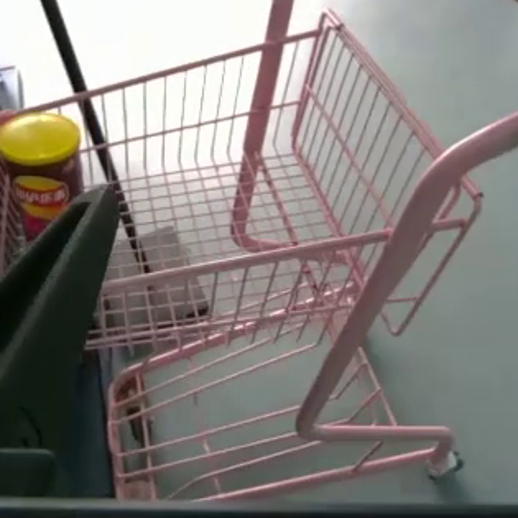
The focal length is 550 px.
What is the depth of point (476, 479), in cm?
103.7
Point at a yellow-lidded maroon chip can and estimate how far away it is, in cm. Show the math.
Position in the image: (40, 137)
Opposite edges: (11, 182), (77, 161)
Size in the image = √((77 − 11)² + (182 − 161)²) = 69 px
Actual size ≈ 5.9 cm
Distance from the camera = focal length × actual size / size in the image = 550 × 5.9 / 69 = 47.0 cm
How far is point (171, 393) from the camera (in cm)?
110.4
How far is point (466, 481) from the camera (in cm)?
103.4
